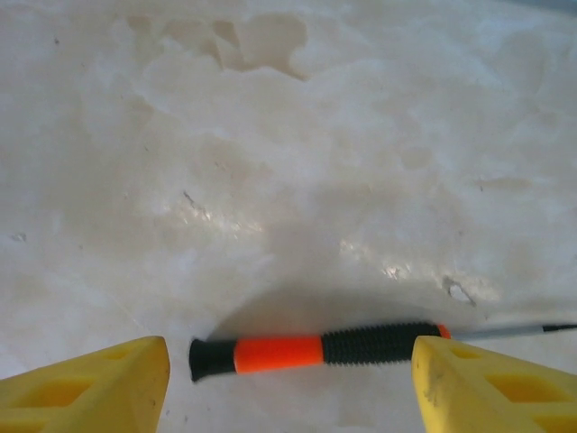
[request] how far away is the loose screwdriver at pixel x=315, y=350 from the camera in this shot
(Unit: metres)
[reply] 0.135
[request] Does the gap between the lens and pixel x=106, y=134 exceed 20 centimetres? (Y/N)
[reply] N.
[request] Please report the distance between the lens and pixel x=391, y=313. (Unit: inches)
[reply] 5.4
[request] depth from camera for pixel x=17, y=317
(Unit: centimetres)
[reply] 14.2
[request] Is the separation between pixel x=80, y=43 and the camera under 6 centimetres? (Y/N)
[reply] N.
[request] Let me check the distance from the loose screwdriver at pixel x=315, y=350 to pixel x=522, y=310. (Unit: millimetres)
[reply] 81
